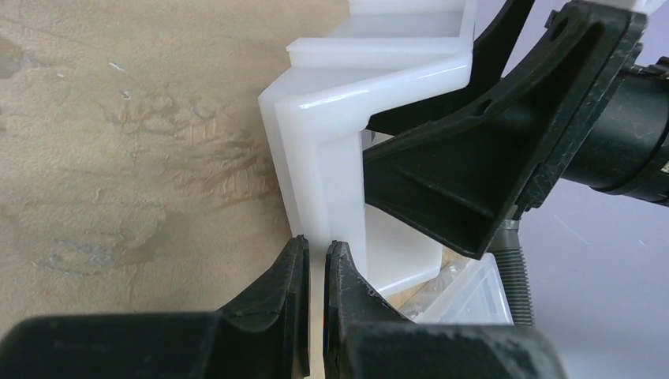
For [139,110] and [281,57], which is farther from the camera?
[281,57]

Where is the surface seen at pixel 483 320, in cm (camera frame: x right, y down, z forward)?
(12.8, 11.4, 30.0)

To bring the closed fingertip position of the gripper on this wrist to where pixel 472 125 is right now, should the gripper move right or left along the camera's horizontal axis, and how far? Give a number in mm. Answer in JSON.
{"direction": "right", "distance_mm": 59}

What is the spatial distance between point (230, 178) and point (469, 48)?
0.129 metres

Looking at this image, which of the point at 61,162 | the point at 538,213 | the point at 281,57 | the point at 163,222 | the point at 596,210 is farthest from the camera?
the point at 538,213

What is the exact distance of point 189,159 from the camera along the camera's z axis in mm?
166

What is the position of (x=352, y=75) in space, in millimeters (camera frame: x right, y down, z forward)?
(5, -43, 125)

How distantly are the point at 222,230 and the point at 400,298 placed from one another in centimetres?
15.7

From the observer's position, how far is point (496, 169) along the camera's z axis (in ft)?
0.460

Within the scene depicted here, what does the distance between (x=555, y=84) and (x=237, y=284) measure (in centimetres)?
16.1

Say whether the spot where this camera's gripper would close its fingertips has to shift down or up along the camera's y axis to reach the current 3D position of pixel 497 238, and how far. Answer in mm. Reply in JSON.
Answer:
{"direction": "down", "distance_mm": 34}

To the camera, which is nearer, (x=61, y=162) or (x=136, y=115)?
(x=61, y=162)

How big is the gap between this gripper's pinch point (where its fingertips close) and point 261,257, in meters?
0.052

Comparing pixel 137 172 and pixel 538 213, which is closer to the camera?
pixel 137 172

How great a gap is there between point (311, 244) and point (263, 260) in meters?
0.055

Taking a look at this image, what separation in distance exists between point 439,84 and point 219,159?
11.7cm

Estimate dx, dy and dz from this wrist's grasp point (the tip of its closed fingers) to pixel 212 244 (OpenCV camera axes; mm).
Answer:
(-54, 1, 17)

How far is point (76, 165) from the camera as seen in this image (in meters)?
0.130

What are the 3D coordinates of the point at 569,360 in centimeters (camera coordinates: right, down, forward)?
(37.9, 27.7, 55.2)

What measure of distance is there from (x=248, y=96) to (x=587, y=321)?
0.603 meters

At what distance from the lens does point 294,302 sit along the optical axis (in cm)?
8.1

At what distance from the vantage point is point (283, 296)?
0.275ft

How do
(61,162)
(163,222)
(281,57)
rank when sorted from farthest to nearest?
(281,57) > (163,222) > (61,162)

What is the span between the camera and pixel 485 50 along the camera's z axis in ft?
0.645

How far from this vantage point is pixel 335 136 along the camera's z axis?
0.117m

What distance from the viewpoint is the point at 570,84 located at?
108 millimetres

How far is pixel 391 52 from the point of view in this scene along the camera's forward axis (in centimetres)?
12.9
